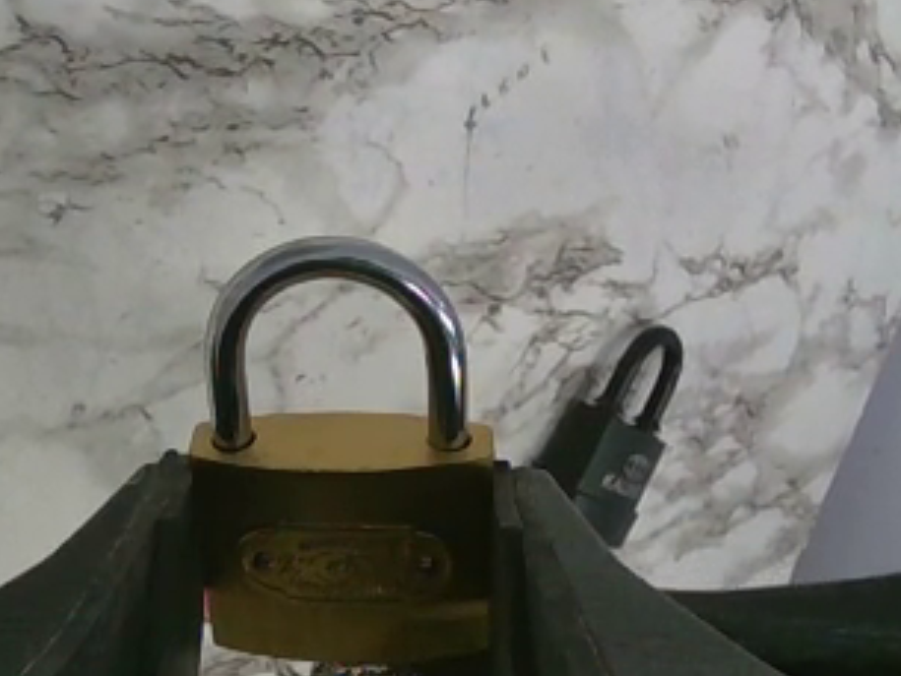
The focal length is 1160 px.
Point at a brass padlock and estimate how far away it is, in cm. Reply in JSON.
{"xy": [344, 523], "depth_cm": 13.6}
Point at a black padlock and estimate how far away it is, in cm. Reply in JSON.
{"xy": [601, 456], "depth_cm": 43.9}
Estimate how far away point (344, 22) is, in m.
0.30
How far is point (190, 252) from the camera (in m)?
0.30
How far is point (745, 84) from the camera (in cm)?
44.0
